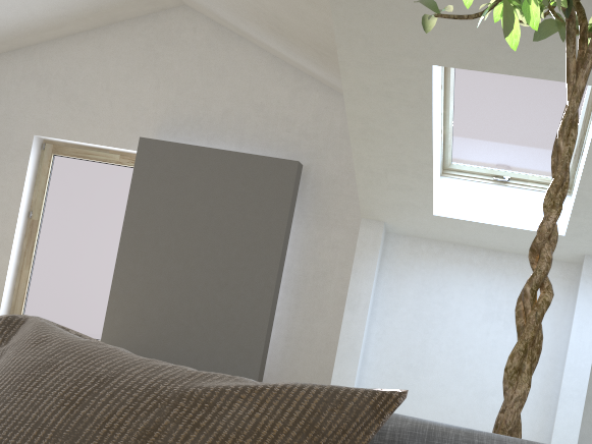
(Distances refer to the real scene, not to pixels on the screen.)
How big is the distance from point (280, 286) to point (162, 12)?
10.0ft

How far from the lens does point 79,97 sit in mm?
9505

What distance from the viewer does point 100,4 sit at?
9.08 metres

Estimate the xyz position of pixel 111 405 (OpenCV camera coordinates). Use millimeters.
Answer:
(-190, 190, 929)

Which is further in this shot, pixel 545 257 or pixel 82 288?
pixel 82 288

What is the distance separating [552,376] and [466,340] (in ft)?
2.50

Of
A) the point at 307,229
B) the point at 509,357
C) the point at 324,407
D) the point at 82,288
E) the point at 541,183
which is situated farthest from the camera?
the point at 82,288

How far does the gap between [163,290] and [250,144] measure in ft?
5.49

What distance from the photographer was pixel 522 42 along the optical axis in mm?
5301

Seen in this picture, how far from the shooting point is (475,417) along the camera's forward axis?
7.35 meters

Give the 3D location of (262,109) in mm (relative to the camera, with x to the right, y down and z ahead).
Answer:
(-325, -1096, 9053)

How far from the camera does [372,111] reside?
6285mm

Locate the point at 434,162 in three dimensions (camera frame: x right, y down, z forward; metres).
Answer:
(1.03, -0.44, 6.73)

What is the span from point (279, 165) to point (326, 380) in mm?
2081

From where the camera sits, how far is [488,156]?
23.1 feet

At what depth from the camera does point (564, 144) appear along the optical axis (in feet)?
4.94

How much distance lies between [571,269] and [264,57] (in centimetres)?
371

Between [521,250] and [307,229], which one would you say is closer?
[521,250]

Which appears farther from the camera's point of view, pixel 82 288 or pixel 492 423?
pixel 82 288

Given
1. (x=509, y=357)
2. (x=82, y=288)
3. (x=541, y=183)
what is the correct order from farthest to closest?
(x=82, y=288)
(x=541, y=183)
(x=509, y=357)

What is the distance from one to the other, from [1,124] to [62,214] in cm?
111

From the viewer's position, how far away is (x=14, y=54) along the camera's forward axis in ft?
32.0

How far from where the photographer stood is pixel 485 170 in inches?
284
